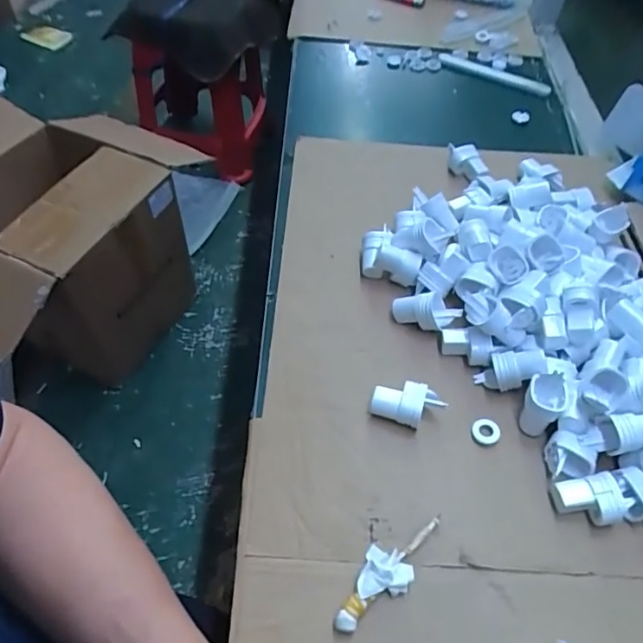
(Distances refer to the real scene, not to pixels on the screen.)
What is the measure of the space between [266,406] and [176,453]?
797mm

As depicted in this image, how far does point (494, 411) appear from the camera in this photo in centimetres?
46.3

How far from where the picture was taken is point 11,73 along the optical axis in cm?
200.7

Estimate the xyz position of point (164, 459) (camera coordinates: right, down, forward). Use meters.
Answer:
(-0.344, 0.304, 1.164)

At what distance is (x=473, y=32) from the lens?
0.878m

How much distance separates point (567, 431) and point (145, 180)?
980 millimetres

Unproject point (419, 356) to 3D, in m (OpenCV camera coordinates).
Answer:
(0.091, 0.033, 0.490)

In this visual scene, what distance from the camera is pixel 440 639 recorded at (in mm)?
363

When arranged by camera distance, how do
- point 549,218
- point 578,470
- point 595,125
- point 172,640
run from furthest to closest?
point 595,125, point 549,218, point 578,470, point 172,640

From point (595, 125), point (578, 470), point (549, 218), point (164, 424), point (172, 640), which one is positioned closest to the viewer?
point (172, 640)

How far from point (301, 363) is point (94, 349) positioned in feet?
2.976

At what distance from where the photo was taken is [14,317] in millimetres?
918

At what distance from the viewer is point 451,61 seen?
0.805 metres

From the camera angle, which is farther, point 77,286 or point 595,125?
point 77,286

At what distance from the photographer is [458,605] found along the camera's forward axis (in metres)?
0.374

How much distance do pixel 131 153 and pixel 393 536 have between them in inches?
40.26

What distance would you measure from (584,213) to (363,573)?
443 millimetres

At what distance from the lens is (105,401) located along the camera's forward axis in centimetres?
122.7

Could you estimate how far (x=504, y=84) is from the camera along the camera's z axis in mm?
763

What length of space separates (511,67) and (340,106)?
0.936 ft

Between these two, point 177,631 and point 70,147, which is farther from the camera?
point 70,147

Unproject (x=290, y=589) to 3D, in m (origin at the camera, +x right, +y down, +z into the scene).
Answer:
(-0.022, 0.191, 0.376)

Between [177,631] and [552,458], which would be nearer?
[177,631]
